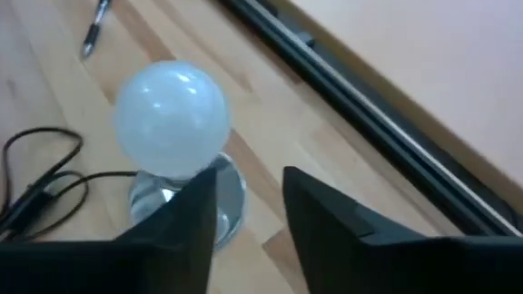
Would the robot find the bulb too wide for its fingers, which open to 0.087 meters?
no
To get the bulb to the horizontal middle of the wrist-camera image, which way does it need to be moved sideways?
right
